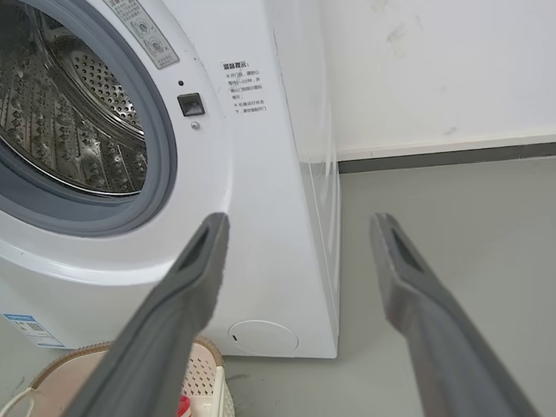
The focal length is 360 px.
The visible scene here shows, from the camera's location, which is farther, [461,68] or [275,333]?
[461,68]

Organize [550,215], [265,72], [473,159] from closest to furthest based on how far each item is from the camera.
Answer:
1. [265,72]
2. [550,215]
3. [473,159]

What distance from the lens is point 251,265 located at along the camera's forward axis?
475 mm

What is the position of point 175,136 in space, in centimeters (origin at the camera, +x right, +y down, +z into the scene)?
(-11.0, -7.8, 38.9)

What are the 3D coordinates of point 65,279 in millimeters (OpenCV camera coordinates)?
(-326, 108, 560)

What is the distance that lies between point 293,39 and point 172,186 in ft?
0.720

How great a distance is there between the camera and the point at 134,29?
0.323 m

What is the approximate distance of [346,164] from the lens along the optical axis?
3.491 feet

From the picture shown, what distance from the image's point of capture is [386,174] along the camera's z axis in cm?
103.8

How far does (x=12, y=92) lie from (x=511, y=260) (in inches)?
38.50

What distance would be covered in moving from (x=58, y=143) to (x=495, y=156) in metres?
1.061

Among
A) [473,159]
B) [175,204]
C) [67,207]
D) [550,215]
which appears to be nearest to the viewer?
[175,204]

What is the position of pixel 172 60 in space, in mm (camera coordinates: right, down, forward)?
(-99, -138, 336)

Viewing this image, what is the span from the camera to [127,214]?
474mm

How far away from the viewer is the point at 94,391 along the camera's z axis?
62 millimetres

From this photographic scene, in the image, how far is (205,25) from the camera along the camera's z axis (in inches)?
11.51

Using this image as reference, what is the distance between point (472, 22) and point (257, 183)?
722 mm

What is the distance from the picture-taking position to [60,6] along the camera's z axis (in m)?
0.318

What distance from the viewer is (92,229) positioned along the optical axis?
0.507 metres

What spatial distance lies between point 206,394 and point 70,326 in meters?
0.280

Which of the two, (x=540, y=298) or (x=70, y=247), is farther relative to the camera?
(x=540, y=298)

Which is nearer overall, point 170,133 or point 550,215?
point 170,133

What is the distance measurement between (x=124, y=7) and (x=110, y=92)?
51.8 cm
